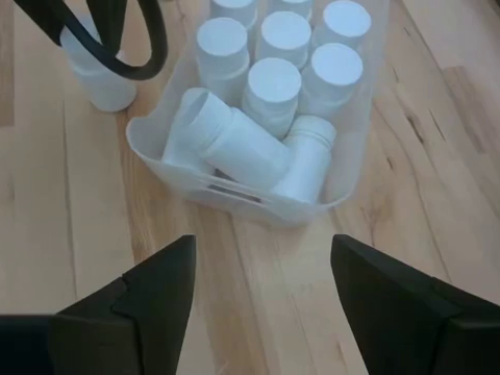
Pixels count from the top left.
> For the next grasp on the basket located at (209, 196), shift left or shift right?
left
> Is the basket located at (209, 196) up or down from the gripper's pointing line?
down
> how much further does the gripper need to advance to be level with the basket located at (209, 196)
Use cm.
15.0 centimetres
